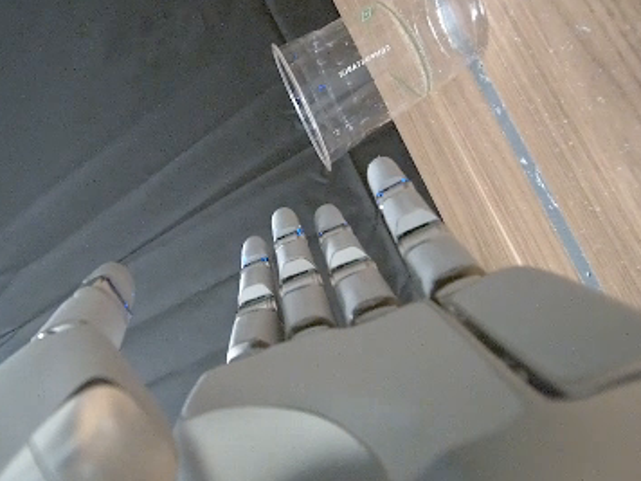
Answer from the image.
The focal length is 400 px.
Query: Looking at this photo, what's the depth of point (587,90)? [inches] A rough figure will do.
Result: 9 inches
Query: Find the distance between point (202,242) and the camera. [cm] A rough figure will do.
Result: 59 centimetres
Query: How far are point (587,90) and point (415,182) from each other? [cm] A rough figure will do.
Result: 34 centimetres
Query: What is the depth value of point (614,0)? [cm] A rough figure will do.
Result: 19 centimetres
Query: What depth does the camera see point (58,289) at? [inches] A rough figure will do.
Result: 24 inches
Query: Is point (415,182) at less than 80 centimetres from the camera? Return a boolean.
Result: true
